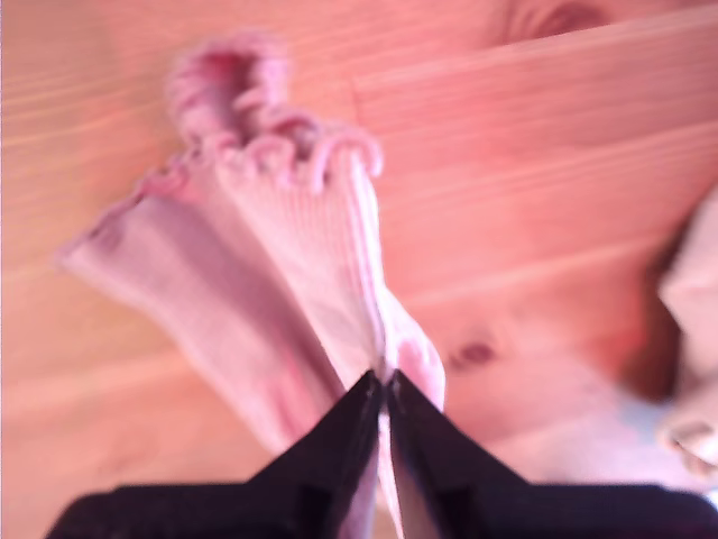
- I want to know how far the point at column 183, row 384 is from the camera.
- 22.7 centimetres
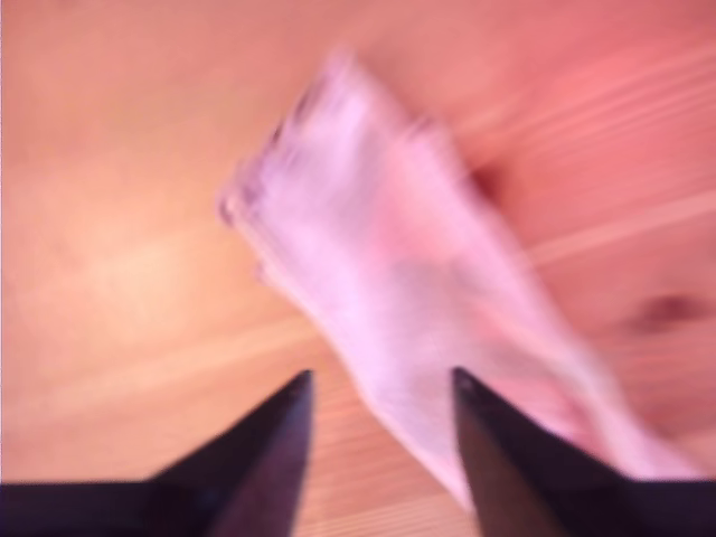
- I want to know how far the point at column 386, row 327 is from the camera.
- 20.2 centimetres
